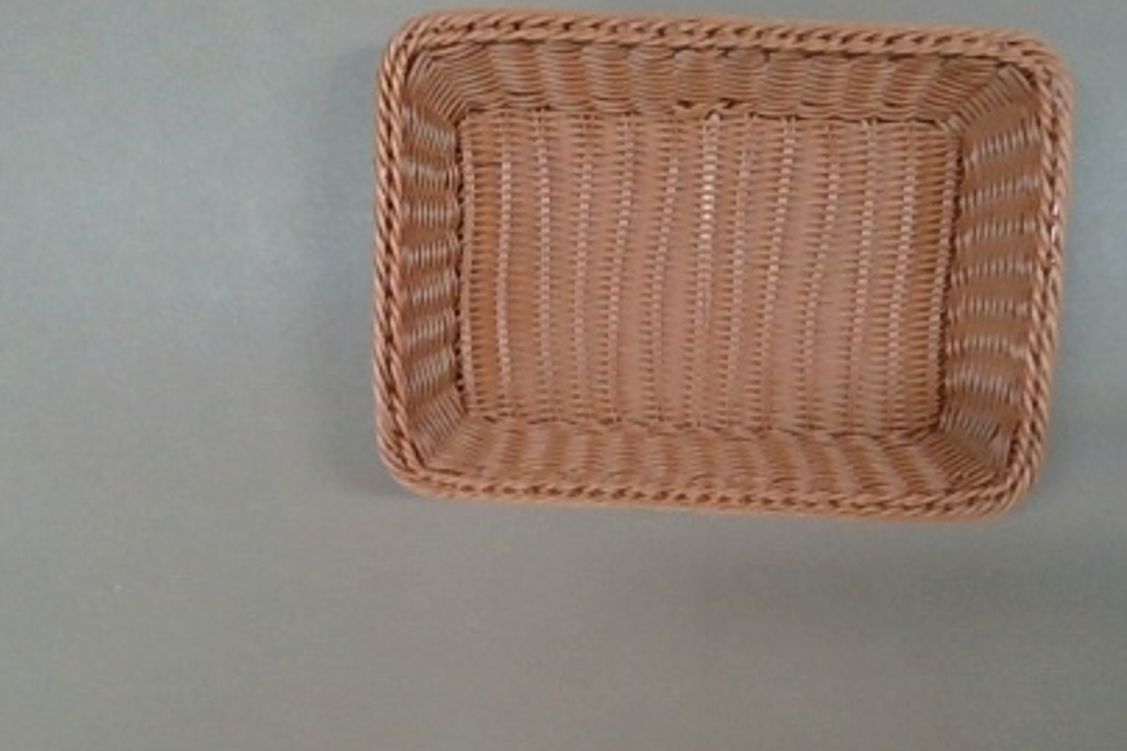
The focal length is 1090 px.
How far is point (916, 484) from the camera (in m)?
0.57
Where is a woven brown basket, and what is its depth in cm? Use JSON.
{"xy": [707, 263], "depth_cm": 60.3}
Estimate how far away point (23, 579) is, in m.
0.64
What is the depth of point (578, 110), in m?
0.59
